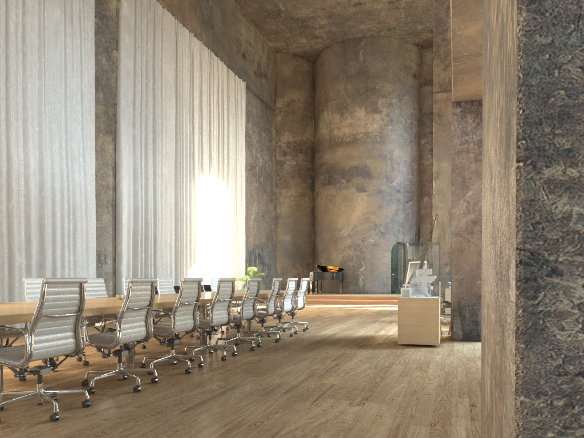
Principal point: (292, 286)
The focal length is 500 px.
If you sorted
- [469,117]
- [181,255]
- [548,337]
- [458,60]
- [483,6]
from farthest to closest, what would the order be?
[181,255] > [469,117] > [458,60] > [483,6] > [548,337]

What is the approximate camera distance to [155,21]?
13.7m

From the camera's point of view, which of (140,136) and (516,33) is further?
(140,136)

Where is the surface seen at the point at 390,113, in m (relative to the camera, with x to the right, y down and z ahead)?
(4.31, -7.61, 21.96)

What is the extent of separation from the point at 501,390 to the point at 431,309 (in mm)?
6543

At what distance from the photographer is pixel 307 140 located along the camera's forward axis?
24.2 meters

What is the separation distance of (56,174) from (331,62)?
16.1m

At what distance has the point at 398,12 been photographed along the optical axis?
782 inches

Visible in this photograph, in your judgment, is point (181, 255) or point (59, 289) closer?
point (59, 289)

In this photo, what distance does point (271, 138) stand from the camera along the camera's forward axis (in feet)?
75.0

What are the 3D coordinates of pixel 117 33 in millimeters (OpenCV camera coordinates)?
(-4358, -6318, 12495)

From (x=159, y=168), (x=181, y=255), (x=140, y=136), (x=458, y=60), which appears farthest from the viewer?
(x=181, y=255)

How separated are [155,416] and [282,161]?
828 inches

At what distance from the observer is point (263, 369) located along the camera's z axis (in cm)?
556

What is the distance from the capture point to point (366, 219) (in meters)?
22.0

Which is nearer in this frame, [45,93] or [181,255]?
[45,93]

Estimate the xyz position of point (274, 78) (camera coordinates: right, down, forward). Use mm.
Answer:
(-832, -9646, 23202)

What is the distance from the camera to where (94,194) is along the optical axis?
11.6 meters

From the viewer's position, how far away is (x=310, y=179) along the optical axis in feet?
80.0

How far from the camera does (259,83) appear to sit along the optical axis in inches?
845

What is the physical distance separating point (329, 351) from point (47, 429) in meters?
4.17

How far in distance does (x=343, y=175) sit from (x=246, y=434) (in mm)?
20174

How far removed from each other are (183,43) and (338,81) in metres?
9.23
